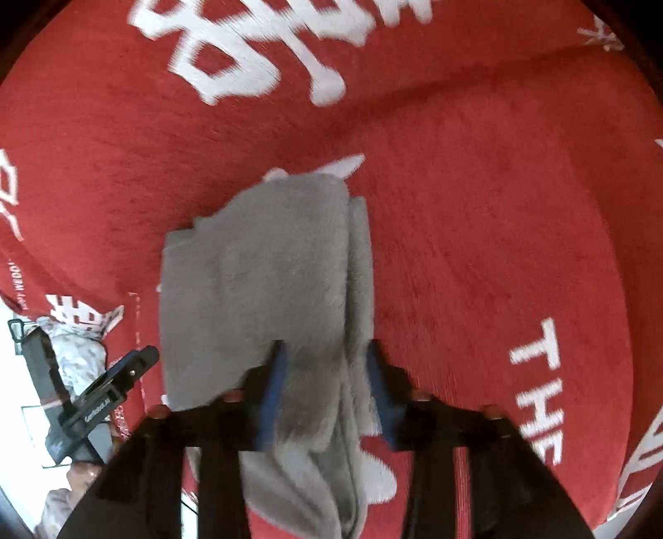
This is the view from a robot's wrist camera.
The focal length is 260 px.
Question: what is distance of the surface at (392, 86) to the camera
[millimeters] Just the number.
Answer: 141

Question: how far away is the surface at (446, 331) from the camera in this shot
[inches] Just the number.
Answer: 5.1

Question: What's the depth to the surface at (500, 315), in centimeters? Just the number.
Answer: 11.6

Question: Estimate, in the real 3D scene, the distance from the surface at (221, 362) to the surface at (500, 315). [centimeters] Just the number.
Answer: 19.1

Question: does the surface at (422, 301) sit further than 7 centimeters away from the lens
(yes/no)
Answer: yes

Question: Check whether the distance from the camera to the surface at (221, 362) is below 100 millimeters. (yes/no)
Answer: no

